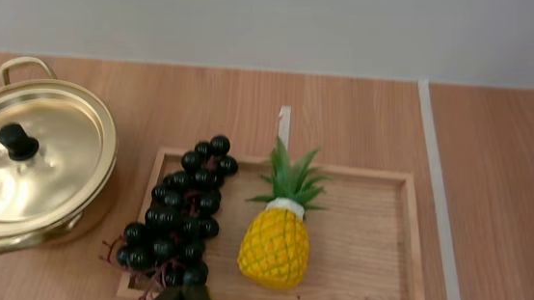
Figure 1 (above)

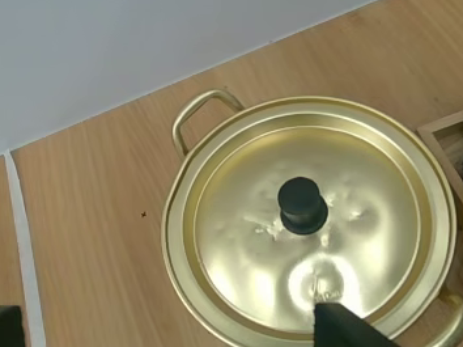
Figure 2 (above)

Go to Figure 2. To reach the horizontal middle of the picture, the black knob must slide left.
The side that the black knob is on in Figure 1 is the left.
